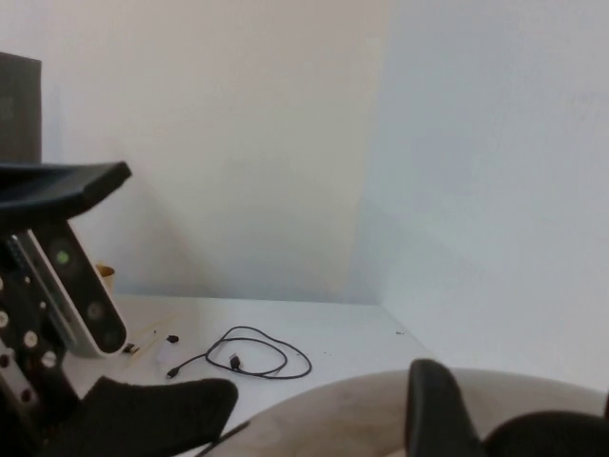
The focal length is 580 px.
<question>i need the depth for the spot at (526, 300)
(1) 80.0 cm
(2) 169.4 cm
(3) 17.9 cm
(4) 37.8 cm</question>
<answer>1</answer>
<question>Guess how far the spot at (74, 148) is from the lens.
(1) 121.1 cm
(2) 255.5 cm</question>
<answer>1</answer>
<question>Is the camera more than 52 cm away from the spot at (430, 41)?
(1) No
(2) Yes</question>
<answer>2</answer>
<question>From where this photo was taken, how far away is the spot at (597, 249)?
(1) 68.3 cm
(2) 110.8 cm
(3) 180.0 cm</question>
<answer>1</answer>
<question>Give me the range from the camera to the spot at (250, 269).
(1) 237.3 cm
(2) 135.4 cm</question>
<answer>2</answer>
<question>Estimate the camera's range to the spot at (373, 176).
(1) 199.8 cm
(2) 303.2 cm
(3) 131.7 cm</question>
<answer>3</answer>
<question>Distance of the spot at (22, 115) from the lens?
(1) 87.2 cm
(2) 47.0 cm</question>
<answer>1</answer>
